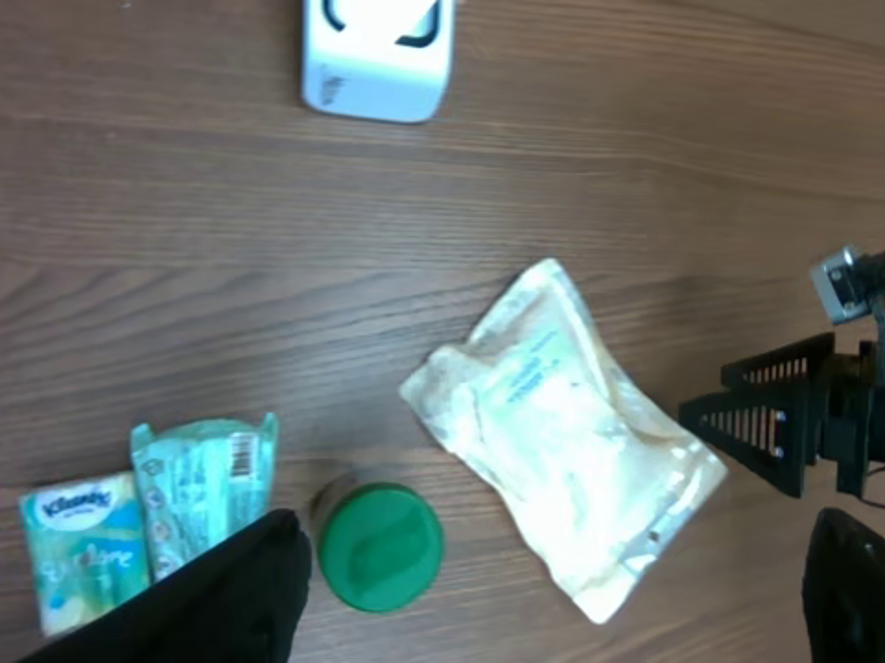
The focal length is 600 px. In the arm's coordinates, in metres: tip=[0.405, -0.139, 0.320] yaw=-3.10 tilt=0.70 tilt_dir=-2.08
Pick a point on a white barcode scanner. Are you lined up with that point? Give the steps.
White barcode scanner: pixel (378, 43)
Where the gripper would land, going straight down: (328, 442)
Error right in the image ≈ 0.010 m
Error up in the image ≈ 0.245 m
Image right, in the arm's axes = (cos(yaw), sin(yaw)) = (cos(-3.10), sin(-3.10)) = (-0.999, -0.042)
Image up, in the arm's axes = (-sin(yaw), cos(yaw)) = (0.042, -0.999)
Move = error right × image right + error up × image up = 0.010 × (-0.999, -0.042) + 0.245 × (0.042, -0.999) = (0.000, -0.245) m
Goal = tip + move = (0.405, -0.139) + (0.000, -0.245) = (0.405, -0.384) m
Distance to move = √(0.000² + (-0.245)²) = 0.245 m
Lined up (within 0.02 m)? 0.245 ≥ 0.02, so no
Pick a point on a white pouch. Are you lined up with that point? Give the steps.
White pouch: pixel (526, 402)
Where the gripper would land, going straight down: (328, 442)
Error right in the image ≈ 0.126 m
Error up in the image ≈ 0.027 m
Image right, in the arm's axes = (cos(yaw), sin(yaw)) = (cos(-3.10), sin(-3.10)) = (-0.999, -0.042)
Image up, in the arm's axes = (-sin(yaw), cos(yaw)) = (0.042, -0.999)
Move = error right × image right + error up × image up = 0.126 × (-0.999, -0.042) + 0.027 × (0.042, -0.999) = (-0.125, -0.032) m
Goal = tip + move = (0.405, -0.139) + (-0.125, -0.032) = (0.280, -0.171) m
Distance to move = √((-0.125)² + (-0.032)²) = 0.129 m
Lined up (within 0.02 m)? 0.129 ≥ 0.02, so no
